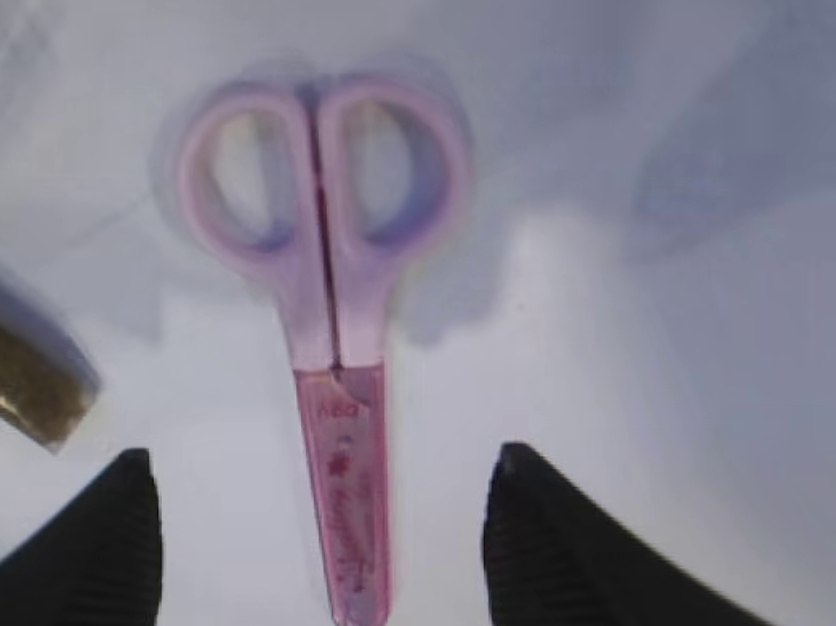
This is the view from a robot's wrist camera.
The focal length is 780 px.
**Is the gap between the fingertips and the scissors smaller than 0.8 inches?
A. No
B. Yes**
A

